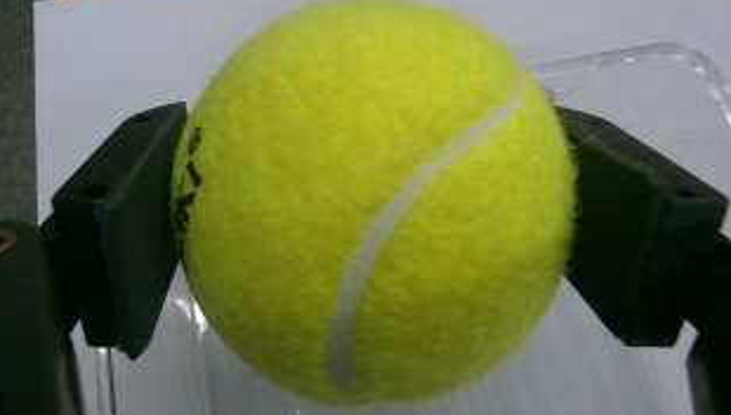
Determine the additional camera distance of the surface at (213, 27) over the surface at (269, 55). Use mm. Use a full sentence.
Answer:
The surface at (213, 27) sits deeper in the scene than the surface at (269, 55), by 164 millimetres.
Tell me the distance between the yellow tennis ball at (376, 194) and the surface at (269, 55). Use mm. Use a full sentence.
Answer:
The vector from the yellow tennis ball at (376, 194) to the surface at (269, 55) has a length of 22 millimetres.
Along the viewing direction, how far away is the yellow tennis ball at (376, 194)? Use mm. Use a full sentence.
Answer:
Along the camera's viewing axis, the yellow tennis ball at (376, 194) is 55 millimetres out.
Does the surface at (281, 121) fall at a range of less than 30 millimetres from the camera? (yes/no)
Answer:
no
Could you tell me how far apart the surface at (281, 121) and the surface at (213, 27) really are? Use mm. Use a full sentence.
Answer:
distance from the surface at (281, 121) to the surface at (213, 27) is roughly 192 millimetres
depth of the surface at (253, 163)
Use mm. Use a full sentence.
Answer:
The depth of the surface at (253, 163) is 57 millimetres.
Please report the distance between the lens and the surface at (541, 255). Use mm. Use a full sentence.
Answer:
From the lens, the surface at (541, 255) is about 66 millimetres away.
